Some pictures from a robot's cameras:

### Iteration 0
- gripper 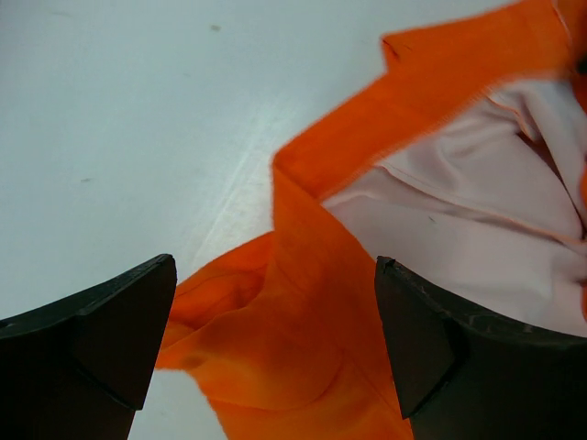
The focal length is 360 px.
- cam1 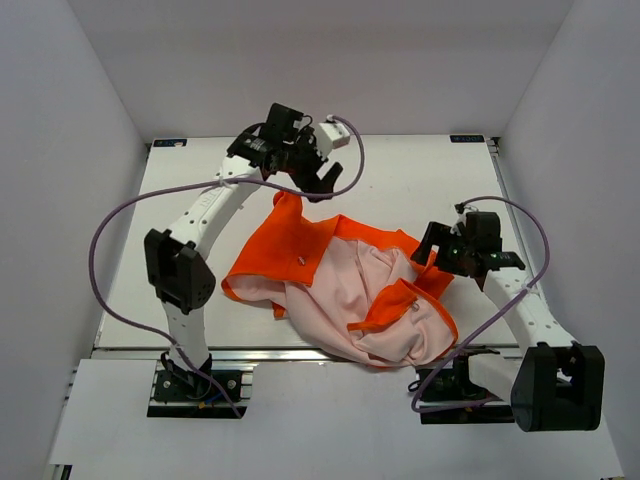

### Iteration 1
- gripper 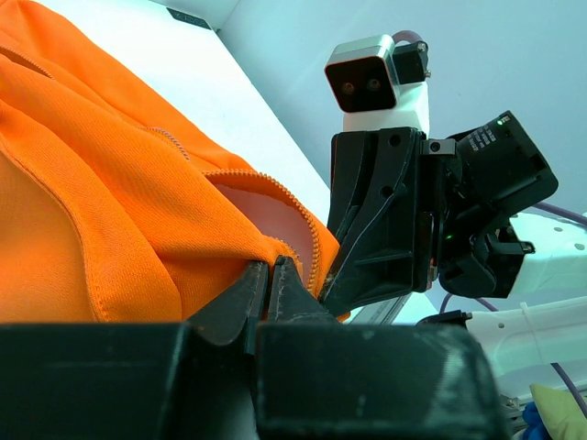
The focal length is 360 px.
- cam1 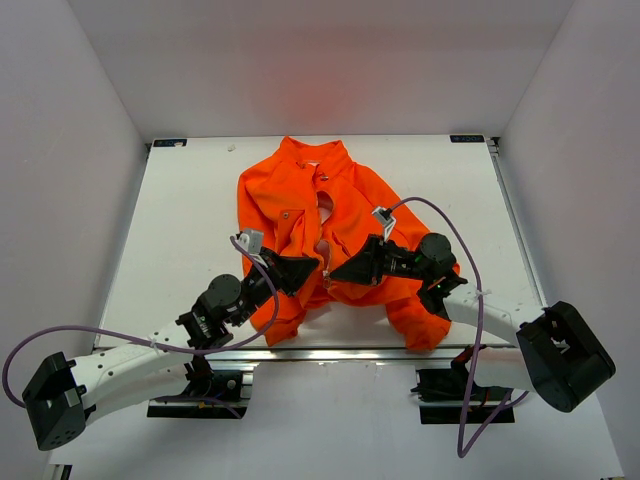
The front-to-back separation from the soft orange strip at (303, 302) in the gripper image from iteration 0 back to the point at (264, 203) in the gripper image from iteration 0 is 7.4 cm.
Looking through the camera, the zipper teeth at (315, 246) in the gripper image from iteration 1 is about 17.0 cm away.

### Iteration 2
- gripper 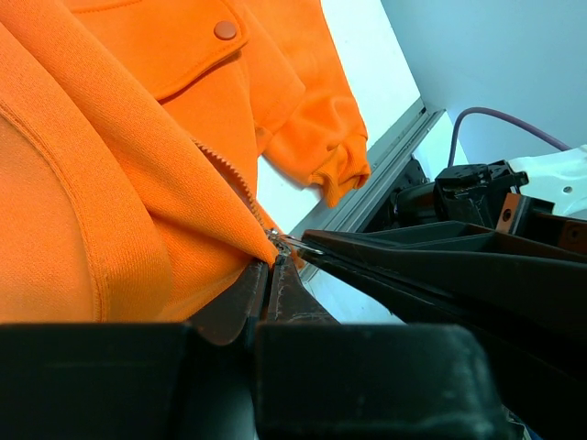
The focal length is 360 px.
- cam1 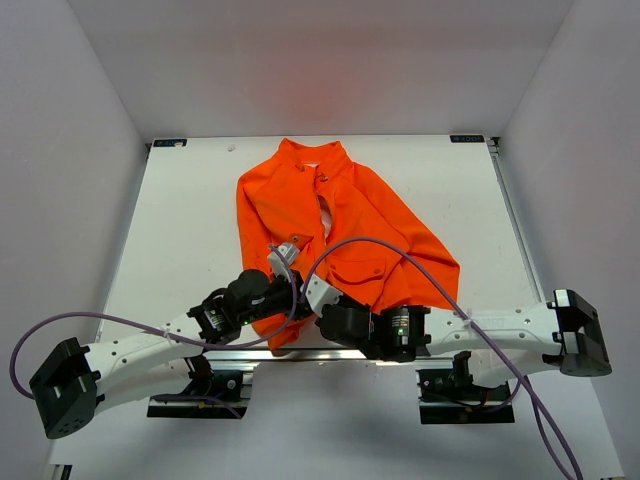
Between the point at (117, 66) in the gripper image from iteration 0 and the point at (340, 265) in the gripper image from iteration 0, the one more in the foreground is the point at (340, 265) in the gripper image from iteration 0.
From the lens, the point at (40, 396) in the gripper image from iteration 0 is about 7.0 cm away.
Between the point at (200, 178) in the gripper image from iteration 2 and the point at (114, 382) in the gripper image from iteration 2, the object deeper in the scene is the point at (200, 178) in the gripper image from iteration 2.
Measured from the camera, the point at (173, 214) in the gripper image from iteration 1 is 13.3 cm away.
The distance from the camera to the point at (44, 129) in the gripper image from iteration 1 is 13.6 cm.
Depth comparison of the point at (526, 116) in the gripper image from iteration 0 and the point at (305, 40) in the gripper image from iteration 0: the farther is the point at (305, 40) in the gripper image from iteration 0.
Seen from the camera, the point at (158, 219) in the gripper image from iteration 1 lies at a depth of 13.3 cm.
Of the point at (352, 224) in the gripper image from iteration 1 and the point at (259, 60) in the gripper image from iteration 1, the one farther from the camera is the point at (259, 60) in the gripper image from iteration 1.
